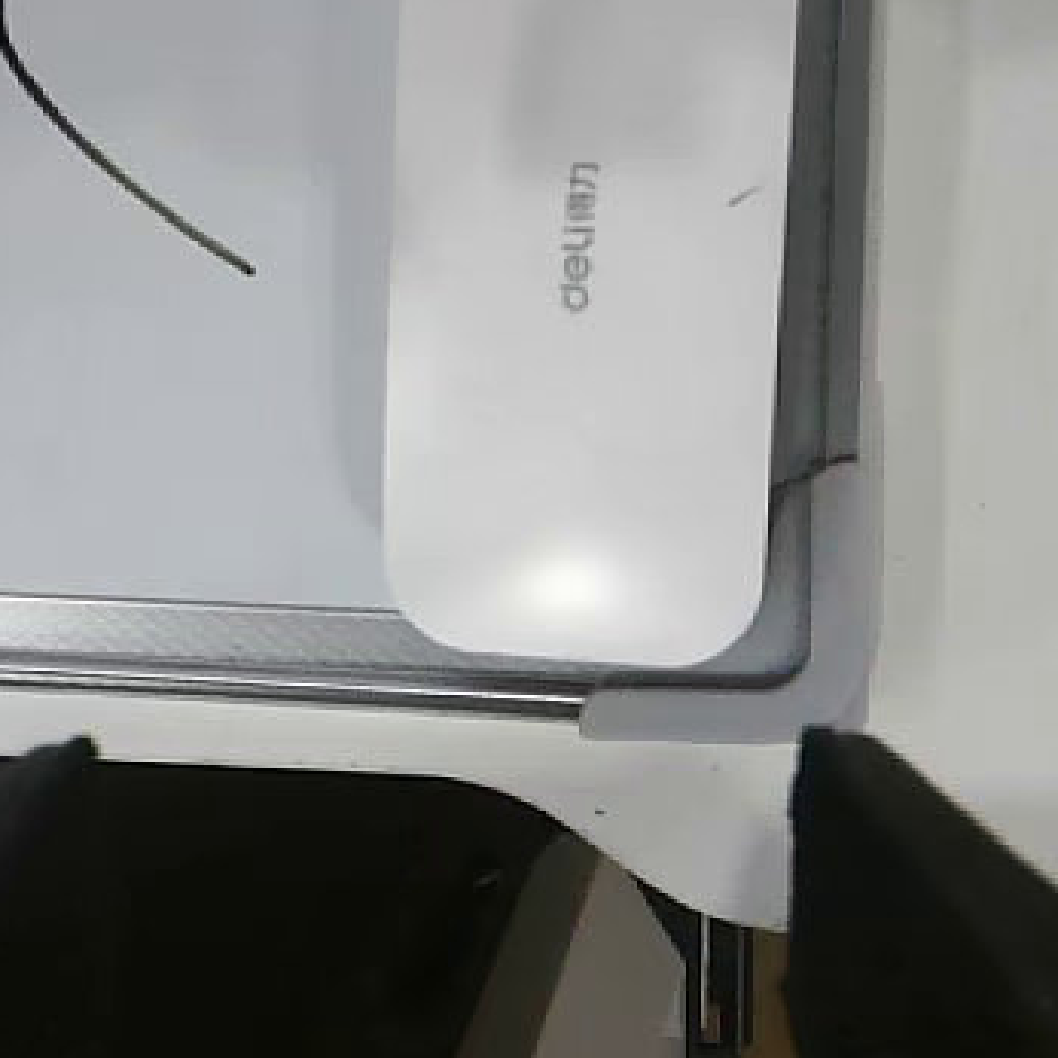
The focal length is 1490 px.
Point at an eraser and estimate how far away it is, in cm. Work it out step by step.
Pixel: (599, 242)
Endpoints: (396, 239), (782, 261)
Size in the image = √((782 - 396)² + (261 - 239)²) = 387 px
Actual size ≈ 5.9 cm
Depth = focal length · actual size / size in the image = 1490 · 5.9 / 387 = 22.7 cm
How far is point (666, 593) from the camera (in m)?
0.235
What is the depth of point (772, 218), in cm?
22.4
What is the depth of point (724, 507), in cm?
23.1
